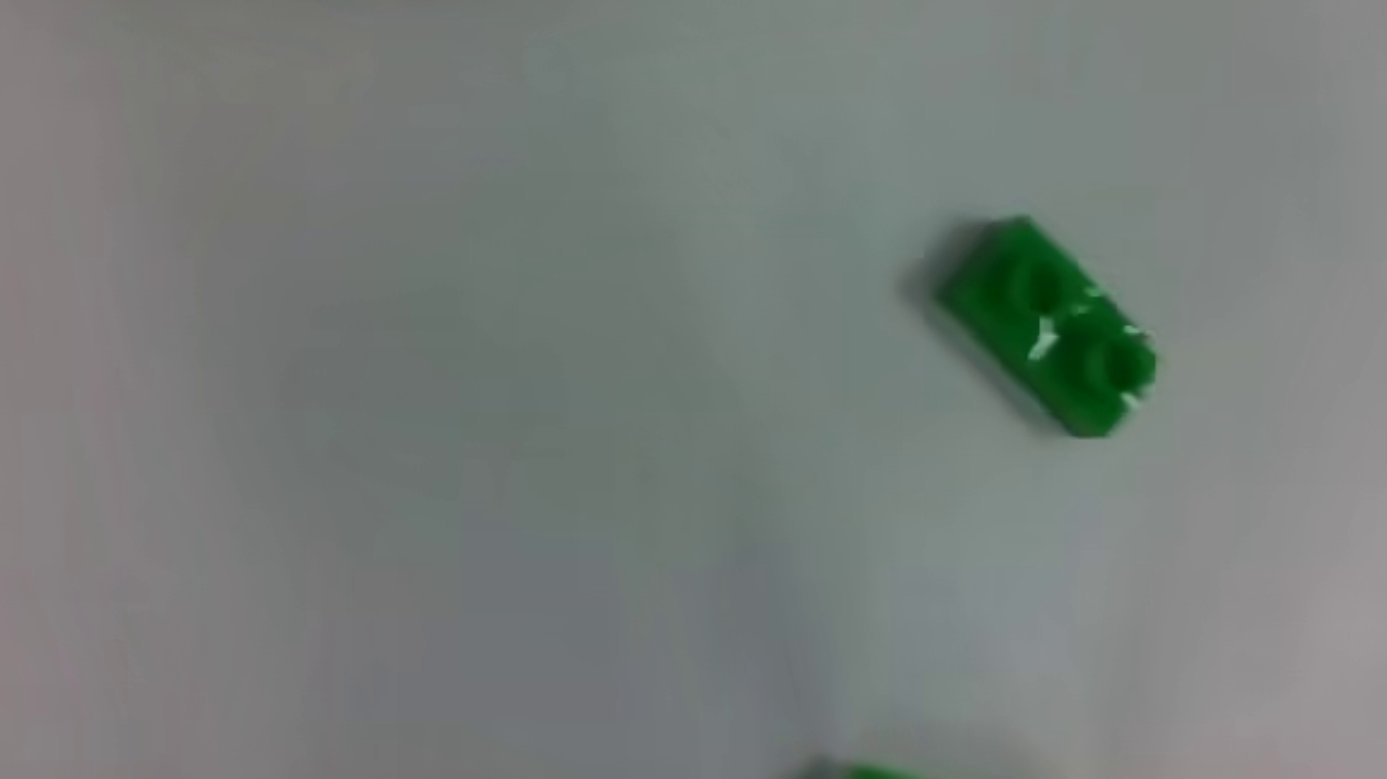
The distance between the lens and the green block at <1019, 290> is 210mm.
Physically, the green block at <1019, 290> is about 33mm in length.
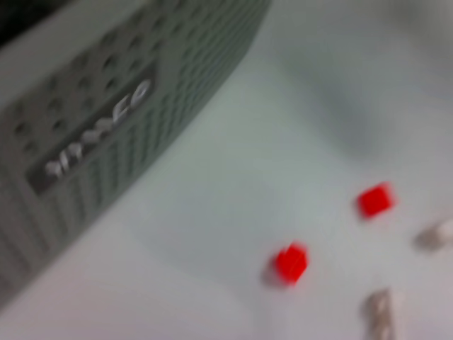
The distance between the lens and the red block at <375, 201> is 274mm.
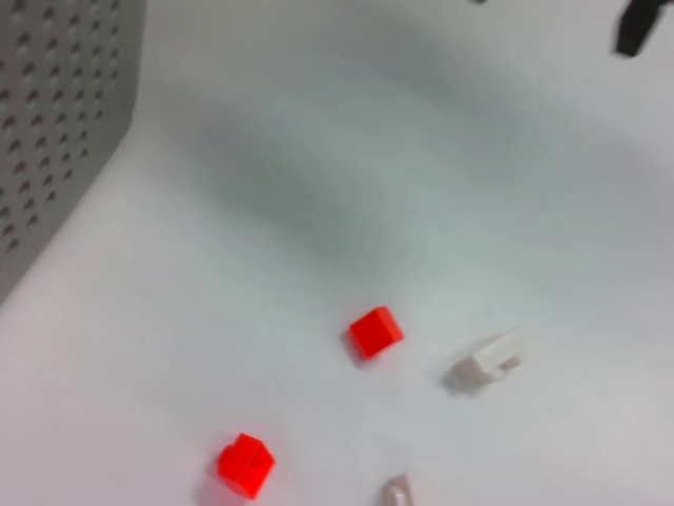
The distance between the lens and the grey perforated storage bin is 173mm.
